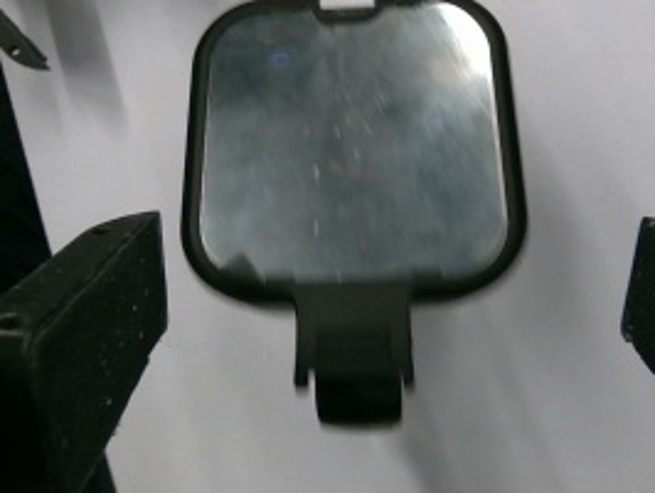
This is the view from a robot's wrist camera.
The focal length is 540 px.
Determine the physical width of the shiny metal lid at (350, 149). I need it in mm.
77
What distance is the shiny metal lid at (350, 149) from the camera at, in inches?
4.9
